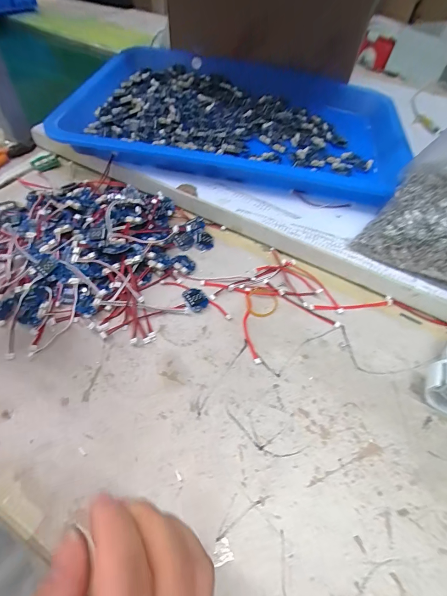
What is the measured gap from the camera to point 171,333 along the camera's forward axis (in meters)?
0.290

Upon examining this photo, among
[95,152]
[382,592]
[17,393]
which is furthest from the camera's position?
[95,152]

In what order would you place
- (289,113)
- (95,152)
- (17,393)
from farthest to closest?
(289,113) → (95,152) → (17,393)

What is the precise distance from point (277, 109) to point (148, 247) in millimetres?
362

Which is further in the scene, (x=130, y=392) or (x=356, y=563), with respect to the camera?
(x=130, y=392)

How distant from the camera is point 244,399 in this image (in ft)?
0.840

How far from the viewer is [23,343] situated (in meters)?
0.270

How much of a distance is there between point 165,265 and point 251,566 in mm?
261

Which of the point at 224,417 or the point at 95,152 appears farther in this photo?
the point at 95,152

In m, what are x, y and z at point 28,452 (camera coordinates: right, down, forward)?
(-0.141, 0.112, 0.220)

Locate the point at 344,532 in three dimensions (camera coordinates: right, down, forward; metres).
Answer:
(0.081, 0.157, 0.204)

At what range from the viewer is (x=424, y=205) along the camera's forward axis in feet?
0.958

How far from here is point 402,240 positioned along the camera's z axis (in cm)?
30.0

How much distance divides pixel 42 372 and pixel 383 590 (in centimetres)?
28.8

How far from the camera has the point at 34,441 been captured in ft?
0.739

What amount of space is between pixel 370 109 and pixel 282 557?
0.609 meters

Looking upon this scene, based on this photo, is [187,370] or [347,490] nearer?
[347,490]

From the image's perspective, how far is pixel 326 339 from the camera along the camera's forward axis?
29.7cm

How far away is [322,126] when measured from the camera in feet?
1.624

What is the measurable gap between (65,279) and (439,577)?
0.368 m

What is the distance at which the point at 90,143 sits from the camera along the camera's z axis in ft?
1.222

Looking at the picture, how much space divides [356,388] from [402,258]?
14.1cm

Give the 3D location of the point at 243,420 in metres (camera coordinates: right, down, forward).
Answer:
(0.016, 0.099, 0.246)
